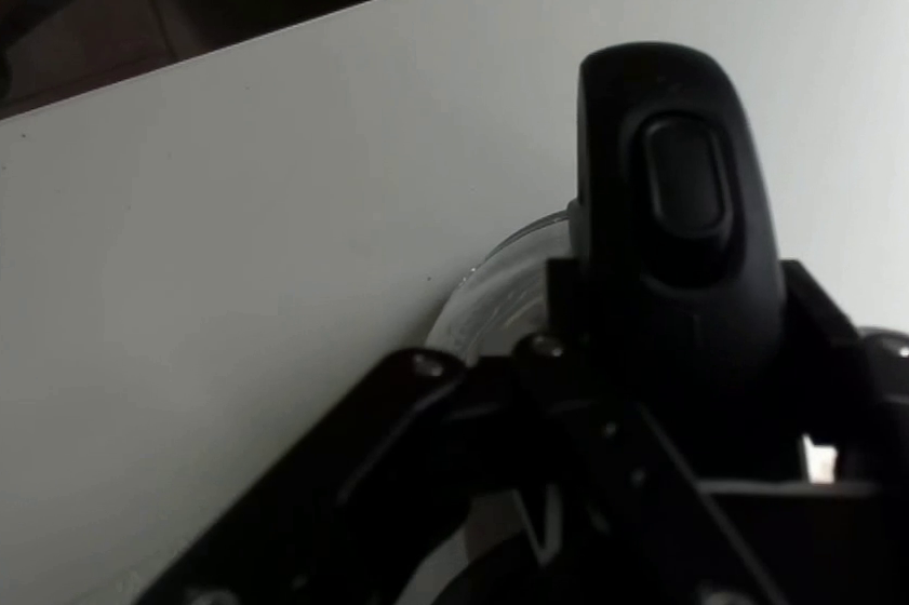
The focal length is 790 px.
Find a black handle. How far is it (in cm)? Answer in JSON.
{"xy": [676, 251], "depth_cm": 14.4}
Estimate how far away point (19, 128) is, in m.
0.36
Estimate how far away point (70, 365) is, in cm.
37.3
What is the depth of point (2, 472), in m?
0.38
